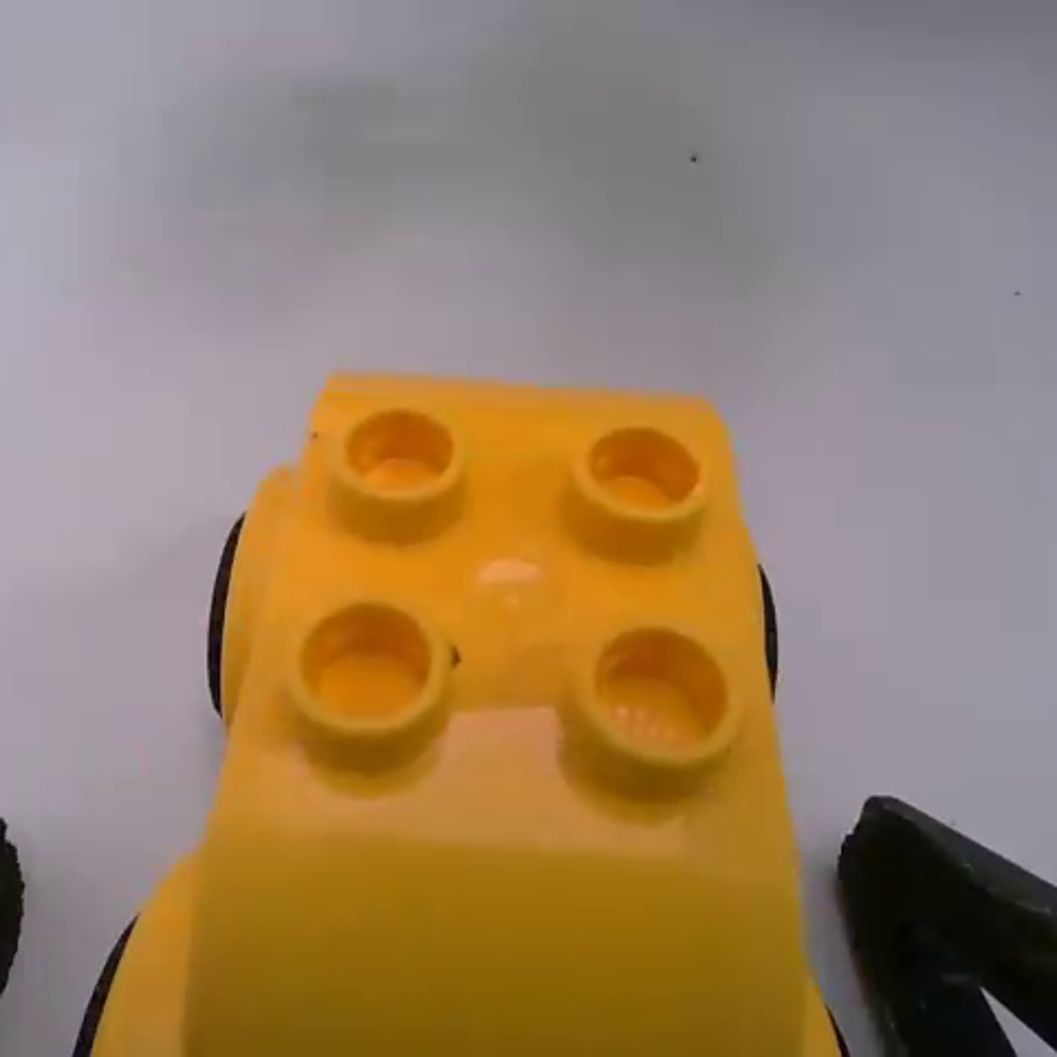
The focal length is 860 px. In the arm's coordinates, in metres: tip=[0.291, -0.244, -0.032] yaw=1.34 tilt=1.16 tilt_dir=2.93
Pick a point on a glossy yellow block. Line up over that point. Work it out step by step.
Glossy yellow block: at (500, 831)
Going straight down, the gripper lands at: (419, 848)
Error right in the picture ≈ 0.007 m
Error up in the picture ≈ -0.014 m
Picture right, in the arm's axes = (cos(yaw), sin(yaw)) = (cos(1.34), sin(1.34)) = (0.229, 0.973)
Picture up, in the arm's axes = (-sin(yaw), cos(yaw)) = (-0.973, 0.229)
Move = error right × picture right + error up × picture up = 0.007 × (0.229, 0.973) + (-0.014) × (-0.973, 0.229) = (0.015, 0.004) m
New position = tip + move = (0.291, -0.244) + (0.015, 0.004) = (0.306, -0.240) m
Distance to move = √(0.015² + 0.004²) = 0.016 m
Lined up to begin with (within 0.02 m)? 0.016 < 0.02, so yes
